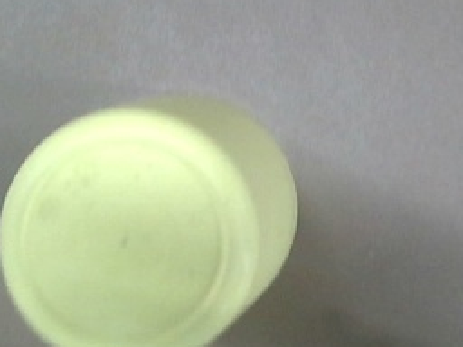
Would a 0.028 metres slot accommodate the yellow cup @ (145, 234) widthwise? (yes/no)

no

